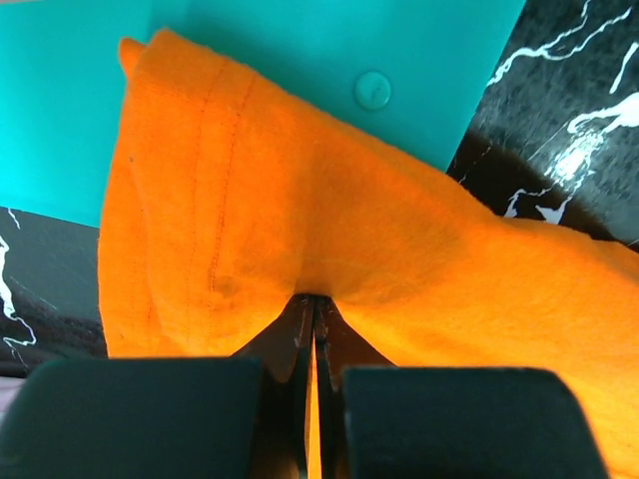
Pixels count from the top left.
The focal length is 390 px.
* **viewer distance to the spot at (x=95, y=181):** 13.0 cm
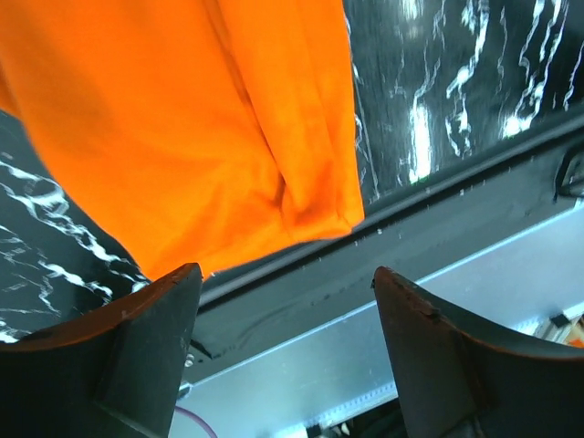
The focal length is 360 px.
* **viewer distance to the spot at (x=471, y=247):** 40.5 cm
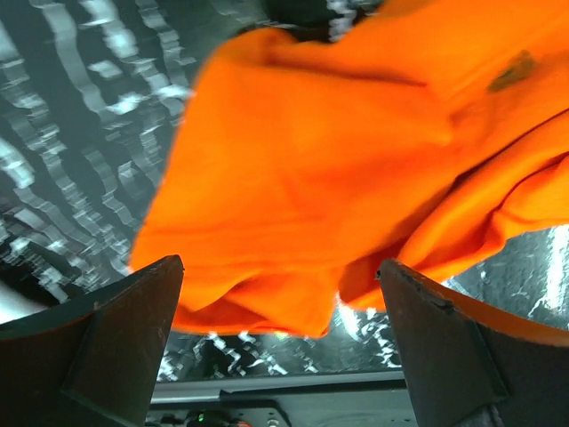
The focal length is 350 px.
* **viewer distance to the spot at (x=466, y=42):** 15.1 cm
